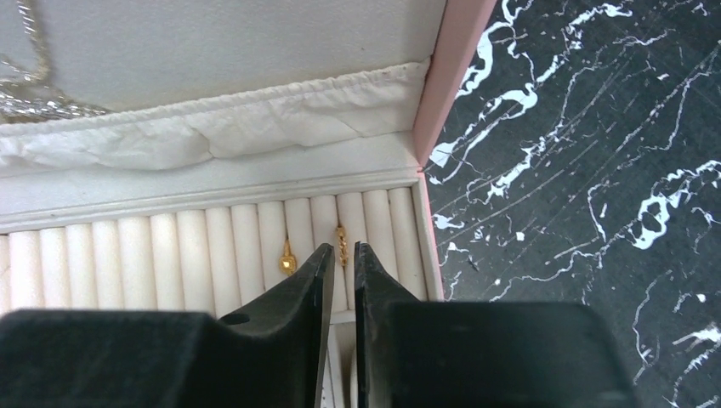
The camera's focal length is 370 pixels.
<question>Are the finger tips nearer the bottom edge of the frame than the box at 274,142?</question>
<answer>Yes.</answer>
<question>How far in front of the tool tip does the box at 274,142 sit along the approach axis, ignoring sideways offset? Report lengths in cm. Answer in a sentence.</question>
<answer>The approach-axis offset between the TCP and the box at 274,142 is 4.1 centimetres.</answer>
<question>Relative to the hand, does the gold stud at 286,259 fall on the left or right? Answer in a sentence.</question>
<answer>The lateral correction needed for the gold stud at 286,259 is to the left.</answer>
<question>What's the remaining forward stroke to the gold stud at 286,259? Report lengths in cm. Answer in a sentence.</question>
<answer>The remaining forward travel before the fingers are even with the gold stud at 286,259 is 1.6 centimetres.</answer>
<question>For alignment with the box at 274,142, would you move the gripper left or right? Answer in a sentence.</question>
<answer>From the hand's current position, the box at 274,142 is to the left.</answer>
